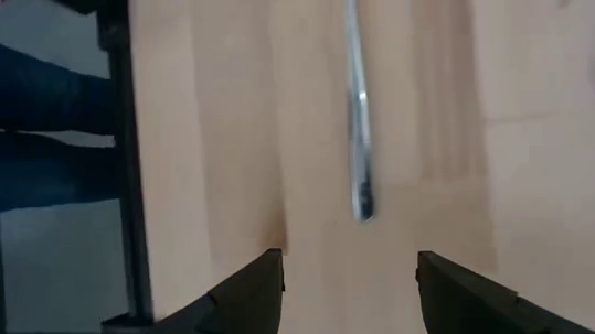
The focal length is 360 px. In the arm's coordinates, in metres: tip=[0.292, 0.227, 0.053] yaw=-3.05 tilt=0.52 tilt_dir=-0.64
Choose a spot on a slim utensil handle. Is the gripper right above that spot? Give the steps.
Slim utensil handle: at (358, 122)
Where the gripper would land: (391, 238)
Gap right in the picture: about -0.014 m
Gap up in the picture: about 0.053 m
Picture right, in the arm's axes = (cos(yaw), sin(yaw)) = (cos(-3.05), sin(-3.05)) = (-0.996, -0.091)
Picture up, in the arm's axes = (-sin(yaw), cos(yaw)) = (0.091, -0.996)
Move = gap right * picture right + gap up * picture up = -0.014 * (-0.996, -0.091) + 0.053 * (0.091, -0.996) = (0.019, -0.052) m
Target = tip + move = (0.292, 0.227) + (0.019, -0.052) = (0.311, 0.175) m
Length of the move = sqrt(0.019^2 + (-0.052)^2) = 0.055 m
Lined up (within 0.02 m)? 0.055 >= 0.02, so no
